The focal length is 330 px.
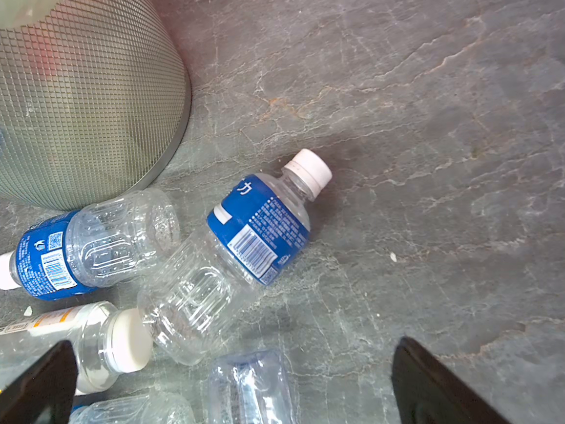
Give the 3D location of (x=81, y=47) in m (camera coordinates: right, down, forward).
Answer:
(-0.129, -0.099, 0.185)

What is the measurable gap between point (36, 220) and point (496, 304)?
0.402 meters

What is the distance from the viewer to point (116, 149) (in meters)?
0.251

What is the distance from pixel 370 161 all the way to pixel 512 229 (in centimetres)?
10.1

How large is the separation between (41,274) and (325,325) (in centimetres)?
21.7

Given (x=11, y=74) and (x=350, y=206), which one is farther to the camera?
(x=350, y=206)

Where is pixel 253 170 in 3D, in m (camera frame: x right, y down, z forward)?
(-0.028, -0.036, 0.294)

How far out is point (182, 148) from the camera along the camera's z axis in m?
0.310

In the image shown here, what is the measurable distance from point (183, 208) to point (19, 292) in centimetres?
18.3

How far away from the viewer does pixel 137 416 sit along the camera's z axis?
214 millimetres

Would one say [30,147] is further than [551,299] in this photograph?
No

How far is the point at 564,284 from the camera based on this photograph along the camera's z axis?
24.7cm

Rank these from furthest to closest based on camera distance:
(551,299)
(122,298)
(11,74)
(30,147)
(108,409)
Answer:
(122,298), (551,299), (108,409), (30,147), (11,74)

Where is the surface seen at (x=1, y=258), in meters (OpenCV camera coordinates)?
(-0.241, 0.038, 0.253)

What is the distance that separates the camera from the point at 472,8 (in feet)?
0.993

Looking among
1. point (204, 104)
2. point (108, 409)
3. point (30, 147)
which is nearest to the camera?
point (30, 147)

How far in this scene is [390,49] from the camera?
0.999 ft

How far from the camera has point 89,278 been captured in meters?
0.240

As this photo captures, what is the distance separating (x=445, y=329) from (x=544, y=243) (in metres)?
0.085

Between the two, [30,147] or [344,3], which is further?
[344,3]

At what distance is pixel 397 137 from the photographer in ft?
0.932

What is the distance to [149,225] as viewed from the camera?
23.7 cm

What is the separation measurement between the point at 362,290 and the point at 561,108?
194 mm
